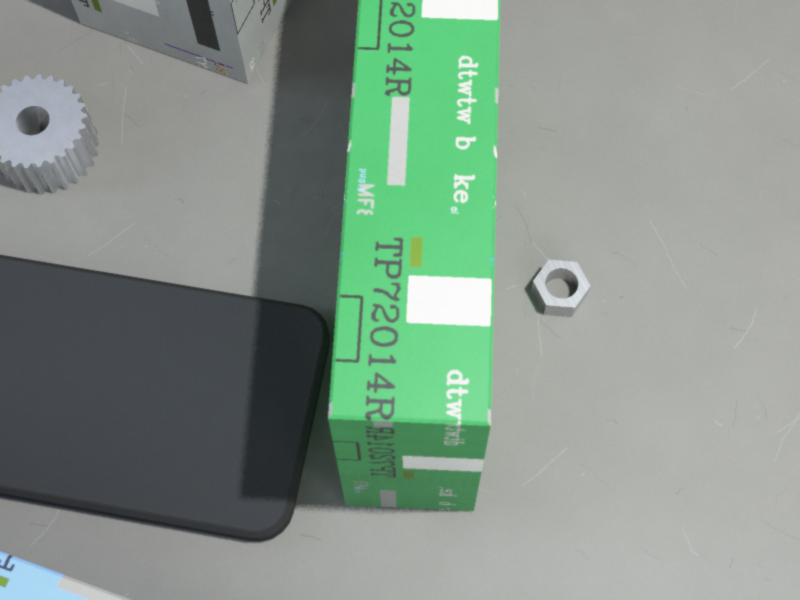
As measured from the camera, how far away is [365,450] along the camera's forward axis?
1.108ft

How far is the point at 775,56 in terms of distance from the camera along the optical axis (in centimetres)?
45.8

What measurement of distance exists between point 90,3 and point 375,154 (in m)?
0.162

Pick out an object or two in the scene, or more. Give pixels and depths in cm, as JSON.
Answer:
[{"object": "box", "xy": [417, 256], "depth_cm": 32.8}]

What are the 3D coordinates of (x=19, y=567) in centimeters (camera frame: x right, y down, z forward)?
(-10.4, 7.3, 35.1)

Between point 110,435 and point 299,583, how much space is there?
7.4 centimetres

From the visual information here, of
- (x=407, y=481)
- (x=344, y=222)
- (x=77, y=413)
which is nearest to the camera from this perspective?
(x=344, y=222)

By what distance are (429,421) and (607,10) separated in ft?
0.705

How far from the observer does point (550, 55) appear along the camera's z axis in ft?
1.504

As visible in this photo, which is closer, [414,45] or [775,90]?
[414,45]

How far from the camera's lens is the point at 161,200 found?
43.8 cm

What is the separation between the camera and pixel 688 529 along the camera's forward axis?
39.3 cm

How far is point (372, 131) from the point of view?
1.123 ft

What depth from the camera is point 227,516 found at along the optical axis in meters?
0.388

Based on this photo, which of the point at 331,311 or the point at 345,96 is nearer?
the point at 331,311

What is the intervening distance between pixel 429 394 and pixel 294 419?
0.312 ft

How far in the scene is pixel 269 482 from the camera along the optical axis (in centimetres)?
39.2

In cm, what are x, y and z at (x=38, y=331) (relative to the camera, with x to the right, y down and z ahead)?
(-11.6, 1.0, 41.1)
